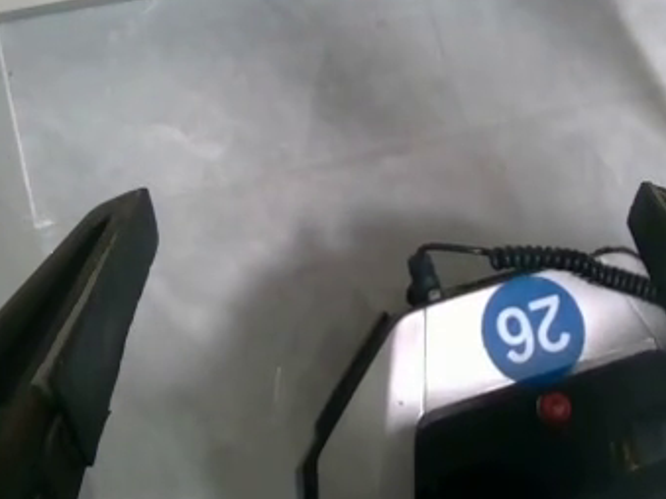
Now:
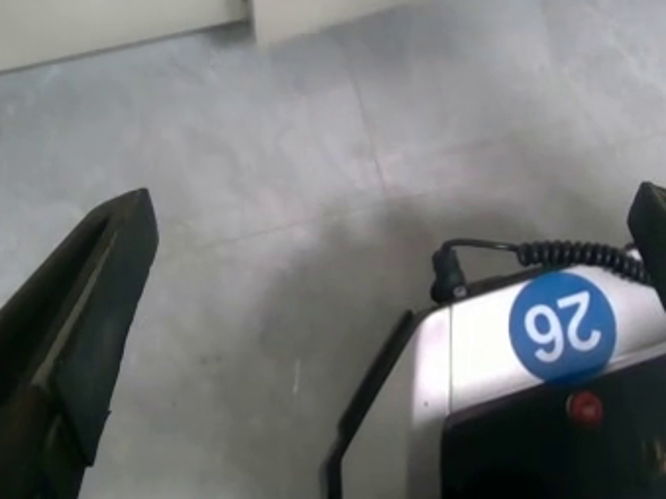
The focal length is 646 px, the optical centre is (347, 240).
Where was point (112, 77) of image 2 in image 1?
[209, 10]
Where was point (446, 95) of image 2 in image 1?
[517, 35]
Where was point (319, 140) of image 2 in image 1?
[402, 73]
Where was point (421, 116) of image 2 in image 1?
[494, 54]
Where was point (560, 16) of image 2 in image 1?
out of view
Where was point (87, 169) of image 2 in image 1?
[187, 96]
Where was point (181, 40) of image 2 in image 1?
out of view
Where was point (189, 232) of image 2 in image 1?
[284, 156]
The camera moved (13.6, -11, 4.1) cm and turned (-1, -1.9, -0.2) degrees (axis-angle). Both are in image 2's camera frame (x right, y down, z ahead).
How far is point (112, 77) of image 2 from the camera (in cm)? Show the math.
Same point in image 1: (209, 10)
Lens distortion: small
Corrected for the turn = (209, 10) rotated by (1, 1.9, 0.2) degrees = (231, -2)
Disparity in x = 231 - 112 = 119 px
Pixels from centre = 231 - 347 = -116 px
Depth = (focal length × move right - pixels from centre × move ahead) / disparity = (646 × 13.6 - (-116) × 4.1) / 119 = (8785.6 - (-475.6)) / 119 = 9261.2 / 119 = 77.8 cm
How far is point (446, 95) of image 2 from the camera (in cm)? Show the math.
Same point in image 1: (517, 35)
Lens distortion: small
Corrected for the turn = (517, 35) rotated by (1, 1.9, 0.2) degrees = (542, 21)
Disparity in x = 542 - 446 = 96 px
Pixels from centre = 542 - 347 = 195 px
Depth = (focal length × move right - pixels from centre × move ahead) / disparity = (646 × 13.6 - 195 × 4.1) / 96 = (8785.6 - 799.5) / 96 = 7986.1 / 96 = 83.2 cm
